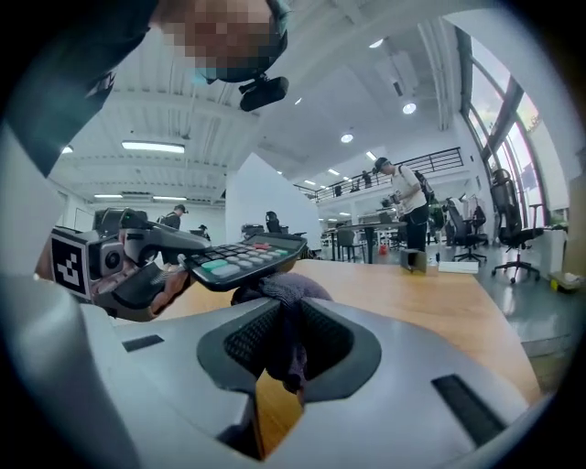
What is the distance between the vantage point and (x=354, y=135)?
4935 mm

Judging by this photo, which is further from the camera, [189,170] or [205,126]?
[189,170]

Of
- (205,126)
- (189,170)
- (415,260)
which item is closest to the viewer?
(415,260)

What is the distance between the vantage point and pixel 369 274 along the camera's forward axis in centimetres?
53.4

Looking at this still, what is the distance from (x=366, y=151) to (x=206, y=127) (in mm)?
5944

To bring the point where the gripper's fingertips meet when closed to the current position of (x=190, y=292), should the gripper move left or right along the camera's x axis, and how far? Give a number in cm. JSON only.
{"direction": "left", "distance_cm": 35.1}

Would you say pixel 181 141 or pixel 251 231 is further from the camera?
pixel 251 231

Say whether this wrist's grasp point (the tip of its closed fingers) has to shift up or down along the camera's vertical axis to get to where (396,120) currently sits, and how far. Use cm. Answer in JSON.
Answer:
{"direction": "up", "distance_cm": 430.1}

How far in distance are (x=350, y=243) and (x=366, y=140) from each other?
16.914 feet

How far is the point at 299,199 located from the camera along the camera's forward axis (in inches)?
201.68

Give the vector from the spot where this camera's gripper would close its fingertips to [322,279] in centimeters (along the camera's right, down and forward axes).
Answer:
(12.6, 14.2, 43.0)

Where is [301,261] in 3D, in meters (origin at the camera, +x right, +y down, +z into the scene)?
(0.062, 0.222, 1.013)

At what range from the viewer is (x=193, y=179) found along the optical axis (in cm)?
353.0

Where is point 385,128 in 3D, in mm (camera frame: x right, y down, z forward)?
(3698, -4115, 4148)

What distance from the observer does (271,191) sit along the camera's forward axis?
409.3 cm

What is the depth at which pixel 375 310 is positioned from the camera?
0.258 m

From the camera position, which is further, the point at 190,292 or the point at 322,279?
the point at 322,279

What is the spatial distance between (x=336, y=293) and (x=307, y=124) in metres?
5.916

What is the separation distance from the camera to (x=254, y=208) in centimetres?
353.9

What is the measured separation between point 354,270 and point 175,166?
3.892 metres

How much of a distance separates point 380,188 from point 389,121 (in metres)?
2.755

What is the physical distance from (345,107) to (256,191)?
4.245 m

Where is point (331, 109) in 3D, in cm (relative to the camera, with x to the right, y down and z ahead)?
(133.0, -421.7, 376.2)

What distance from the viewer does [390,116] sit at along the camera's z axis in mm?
3647

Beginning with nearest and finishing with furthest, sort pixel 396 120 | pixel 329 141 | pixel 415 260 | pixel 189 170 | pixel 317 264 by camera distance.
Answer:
pixel 415 260
pixel 317 264
pixel 189 170
pixel 396 120
pixel 329 141

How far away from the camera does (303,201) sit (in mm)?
5263

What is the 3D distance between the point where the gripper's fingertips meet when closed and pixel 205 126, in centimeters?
286.9
